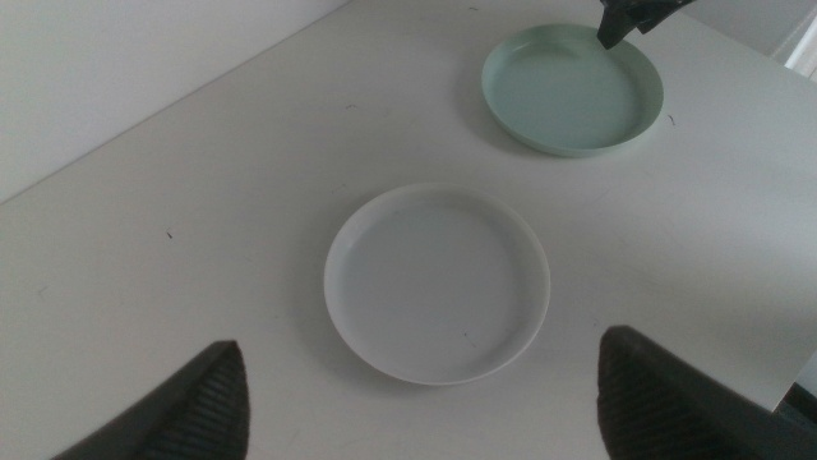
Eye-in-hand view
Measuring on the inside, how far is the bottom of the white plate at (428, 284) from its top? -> 1.5 cm
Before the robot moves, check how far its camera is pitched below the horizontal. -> 53°
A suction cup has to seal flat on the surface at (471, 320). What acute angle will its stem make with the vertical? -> 2°
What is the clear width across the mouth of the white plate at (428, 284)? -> 18.8 cm
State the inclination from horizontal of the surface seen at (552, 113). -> 3°
